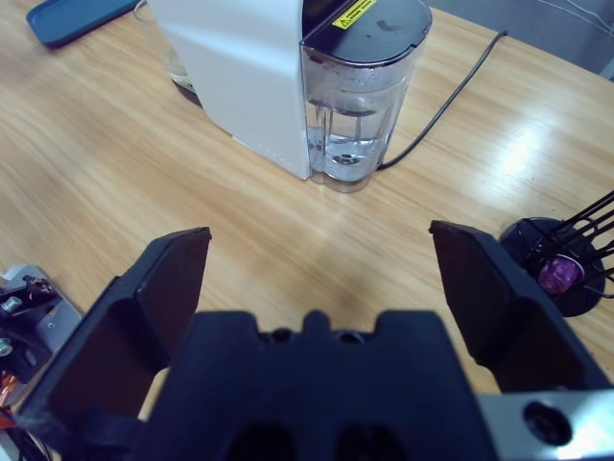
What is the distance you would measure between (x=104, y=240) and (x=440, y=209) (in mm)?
401

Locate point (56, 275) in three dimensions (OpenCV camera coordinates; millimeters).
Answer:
(-294, 35, 319)

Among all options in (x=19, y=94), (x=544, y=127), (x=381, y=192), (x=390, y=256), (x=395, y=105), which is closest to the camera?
(x=395, y=105)

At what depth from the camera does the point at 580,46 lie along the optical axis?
63.20 inches

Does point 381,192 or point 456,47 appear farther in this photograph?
point 456,47

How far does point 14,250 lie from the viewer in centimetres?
33.1

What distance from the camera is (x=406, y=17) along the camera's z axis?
21.4 cm

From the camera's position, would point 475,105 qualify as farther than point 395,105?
Yes

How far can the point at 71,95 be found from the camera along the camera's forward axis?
432 millimetres

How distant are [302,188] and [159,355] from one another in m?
0.293

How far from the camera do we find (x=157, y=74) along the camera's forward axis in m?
0.445

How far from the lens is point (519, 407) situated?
0.046 m

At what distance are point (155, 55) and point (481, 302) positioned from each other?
1.935 ft

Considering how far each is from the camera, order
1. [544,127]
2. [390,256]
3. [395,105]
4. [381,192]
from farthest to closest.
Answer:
1. [544,127]
2. [381,192]
3. [390,256]
4. [395,105]

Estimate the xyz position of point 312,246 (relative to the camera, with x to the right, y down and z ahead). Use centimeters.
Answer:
(-0.3, 0.3, 32.7)

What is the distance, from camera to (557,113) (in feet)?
1.292

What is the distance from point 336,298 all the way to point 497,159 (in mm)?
277

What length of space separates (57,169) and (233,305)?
0.317m

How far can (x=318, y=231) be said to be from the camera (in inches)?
13.12

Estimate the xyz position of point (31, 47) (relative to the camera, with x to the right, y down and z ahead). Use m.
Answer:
(-0.520, -0.360, 0.489)

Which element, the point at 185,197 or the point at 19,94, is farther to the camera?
the point at 19,94

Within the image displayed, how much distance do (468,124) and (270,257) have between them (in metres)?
0.324

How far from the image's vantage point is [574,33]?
65.14 inches
